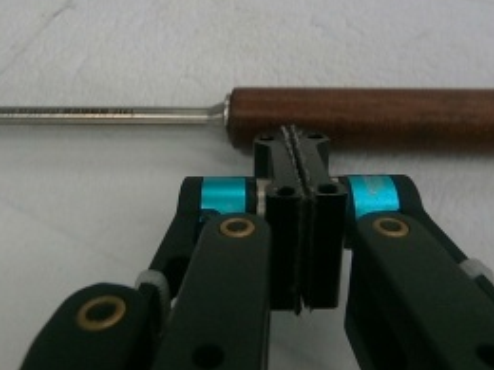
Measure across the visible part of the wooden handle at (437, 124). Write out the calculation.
Physical span ≈ 1.6 cm
Edge pixels: (437, 149), (438, 90)
Span in the image = sqrt((438 - 437)^2 + (149 - 90)^2) = 59 px
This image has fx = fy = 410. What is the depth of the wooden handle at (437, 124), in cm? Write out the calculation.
Distance = focal length * physical span / span in the image = 410 * 1.6 / 59 = 11.1 cm
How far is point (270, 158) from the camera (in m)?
0.088
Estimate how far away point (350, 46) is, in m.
0.136
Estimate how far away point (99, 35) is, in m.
0.147
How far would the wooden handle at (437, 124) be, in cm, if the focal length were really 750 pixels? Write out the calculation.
Distance = focal length * physical span / span in the image = 750 * 1.6 / 59 = 20.3 cm
